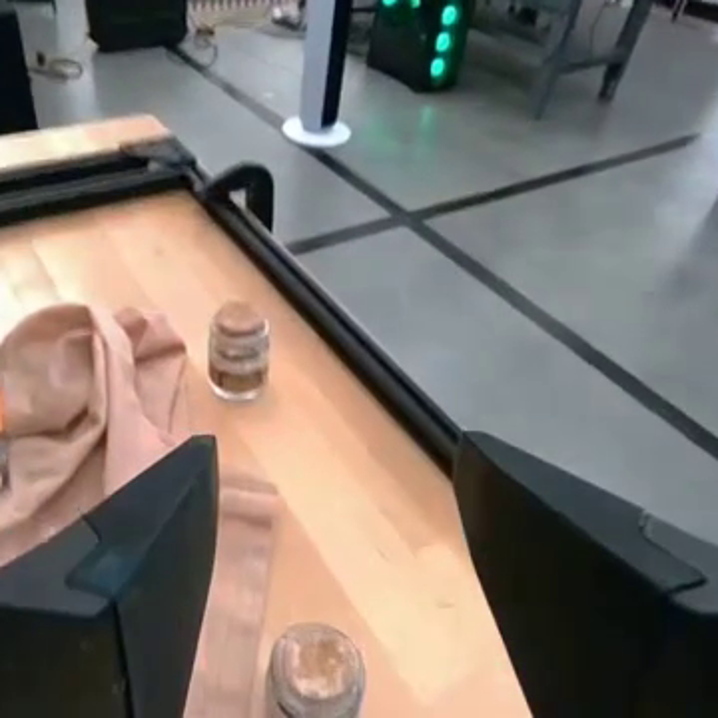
1. need width of the tan-lidded jar seen at column 238, row 328
About 3.8 centimetres, judging by the image.
2. What distance is the tan-lidded jar seen at column 238, row 328 from the camera at?
The camera is 41.8 centimetres from the tan-lidded jar seen at column 238, row 328.
3. Longest side of the tan-lidded jar seen at column 238, row 328 — how long?
Somewhere around 6.7 centimetres.
